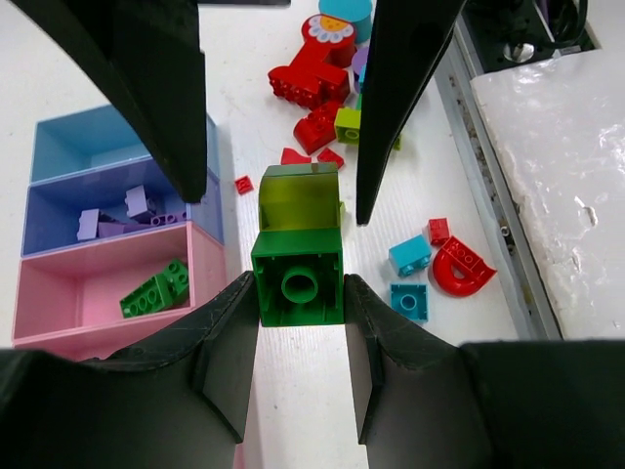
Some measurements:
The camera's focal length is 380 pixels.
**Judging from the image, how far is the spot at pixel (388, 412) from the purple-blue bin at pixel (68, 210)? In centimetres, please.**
Just about 44.4 cm.

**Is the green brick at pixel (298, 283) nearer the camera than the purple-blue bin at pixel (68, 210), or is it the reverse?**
the green brick

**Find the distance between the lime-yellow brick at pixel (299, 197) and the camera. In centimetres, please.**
It's 14.9 cm away.

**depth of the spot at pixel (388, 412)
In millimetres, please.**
The depth is 62 mm.

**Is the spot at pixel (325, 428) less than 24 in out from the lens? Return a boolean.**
True

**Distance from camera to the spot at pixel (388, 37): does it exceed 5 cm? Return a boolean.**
True

